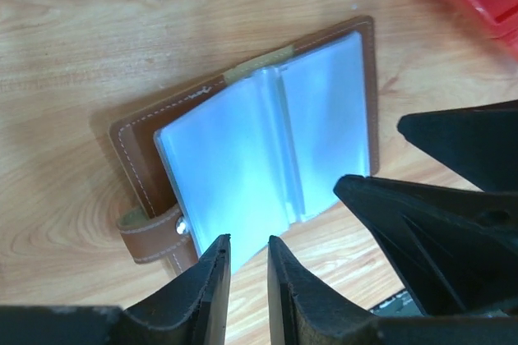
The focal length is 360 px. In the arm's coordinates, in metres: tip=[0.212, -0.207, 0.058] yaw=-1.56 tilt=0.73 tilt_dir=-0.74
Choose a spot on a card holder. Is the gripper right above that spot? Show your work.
Card holder: at (156, 234)
Going straight down, the gripper lands at: (215, 216)
Gap right in the picture ≈ -0.031 m
Gap up in the picture ≈ 0.000 m
Picture right, in the arm's axes = (cos(yaw), sin(yaw)) = (cos(-1.56), sin(-1.56)) = (0.011, -1.000)
Picture up, in the arm's axes = (-sin(yaw), cos(yaw)) = (1.000, 0.011)
Move = gap right · picture right + gap up · picture up = -0.031 · (0.011, -1.000) + 0.000 · (1.000, 0.011) = (0.000, 0.031) m
New position = tip + move = (0.212, -0.207) + (0.000, 0.031) = (0.212, -0.176) m
Length of the move = √(0.000² + 0.031²) = 0.031 m
Lined up (within 0.02 m)? 0.031 ≥ 0.02, so no
